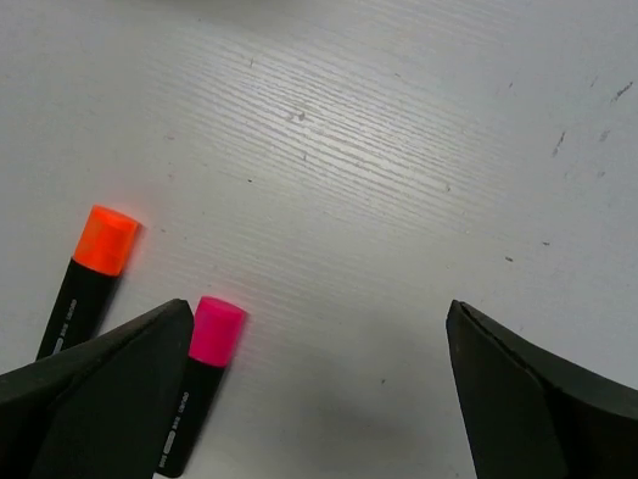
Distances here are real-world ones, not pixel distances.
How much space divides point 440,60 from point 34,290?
0.876 ft

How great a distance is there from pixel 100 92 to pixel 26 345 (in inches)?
6.09

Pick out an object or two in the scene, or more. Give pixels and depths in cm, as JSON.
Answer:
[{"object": "pink-capped highlighter", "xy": [199, 379], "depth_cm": 26.2}]

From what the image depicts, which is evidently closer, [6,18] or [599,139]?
[599,139]

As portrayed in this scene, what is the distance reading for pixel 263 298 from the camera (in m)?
0.272

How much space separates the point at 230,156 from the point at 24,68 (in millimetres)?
130

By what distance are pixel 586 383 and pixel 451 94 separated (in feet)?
0.689

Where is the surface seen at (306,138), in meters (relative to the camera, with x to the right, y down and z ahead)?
(-0.007, -0.056, 0.268)

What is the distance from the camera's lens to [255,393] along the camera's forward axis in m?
0.274

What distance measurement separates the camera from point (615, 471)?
0.058 meters

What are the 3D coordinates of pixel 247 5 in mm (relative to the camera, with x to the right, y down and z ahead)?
(-39, -130, 270)

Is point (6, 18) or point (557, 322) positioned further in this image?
point (6, 18)

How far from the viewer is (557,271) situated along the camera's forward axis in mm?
258

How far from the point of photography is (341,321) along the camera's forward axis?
269mm

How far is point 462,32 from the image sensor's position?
26.0 centimetres

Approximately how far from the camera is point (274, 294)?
27.2 cm

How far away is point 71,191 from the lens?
11.05 inches
